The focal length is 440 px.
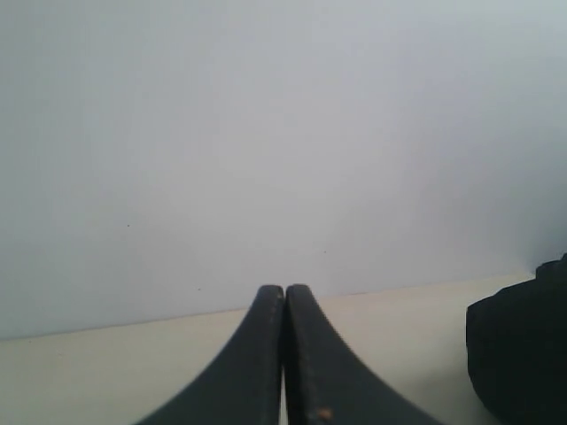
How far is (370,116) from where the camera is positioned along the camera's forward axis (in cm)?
64.8

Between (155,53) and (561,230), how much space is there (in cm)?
68.6

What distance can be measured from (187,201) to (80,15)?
0.290 meters

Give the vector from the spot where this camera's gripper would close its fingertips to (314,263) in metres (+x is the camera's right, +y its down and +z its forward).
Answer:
(0.052, 0.079, 0.585)

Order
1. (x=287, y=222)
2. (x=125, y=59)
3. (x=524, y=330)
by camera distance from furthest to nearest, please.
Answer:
(x=287, y=222) > (x=125, y=59) > (x=524, y=330)

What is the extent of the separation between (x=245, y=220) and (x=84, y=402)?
1.032 feet

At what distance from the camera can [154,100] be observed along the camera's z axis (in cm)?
62.3

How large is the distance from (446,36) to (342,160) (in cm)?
22.6

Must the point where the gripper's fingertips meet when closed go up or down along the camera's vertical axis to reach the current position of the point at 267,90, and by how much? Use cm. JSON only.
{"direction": "up", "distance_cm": 18.2}

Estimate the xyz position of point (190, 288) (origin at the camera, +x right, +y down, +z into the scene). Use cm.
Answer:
(-14.8, 14.9, 70.2)

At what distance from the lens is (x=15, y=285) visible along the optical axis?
0.683 metres

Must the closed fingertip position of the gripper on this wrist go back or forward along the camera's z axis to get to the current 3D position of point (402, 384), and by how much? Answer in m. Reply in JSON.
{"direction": "forward", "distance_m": 0.367}

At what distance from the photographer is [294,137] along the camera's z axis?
650 millimetres

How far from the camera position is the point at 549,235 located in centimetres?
71.7

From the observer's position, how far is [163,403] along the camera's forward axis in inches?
19.86

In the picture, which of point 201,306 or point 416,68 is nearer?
point 416,68

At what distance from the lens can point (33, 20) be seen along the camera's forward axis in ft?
1.921

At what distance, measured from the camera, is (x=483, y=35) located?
0.627 meters

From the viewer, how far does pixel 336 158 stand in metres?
0.663

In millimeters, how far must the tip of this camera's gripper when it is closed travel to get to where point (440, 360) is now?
473

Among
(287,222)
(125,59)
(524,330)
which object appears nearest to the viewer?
(524,330)

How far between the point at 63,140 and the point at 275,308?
62.4 cm

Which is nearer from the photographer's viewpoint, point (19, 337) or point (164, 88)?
point (164, 88)

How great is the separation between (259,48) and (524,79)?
390 mm

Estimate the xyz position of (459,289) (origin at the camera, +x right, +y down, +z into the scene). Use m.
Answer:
(0.279, 0.150, 0.693)

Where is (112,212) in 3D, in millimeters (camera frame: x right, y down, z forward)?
(-257, 26, 663)

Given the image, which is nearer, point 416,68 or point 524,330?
point 524,330
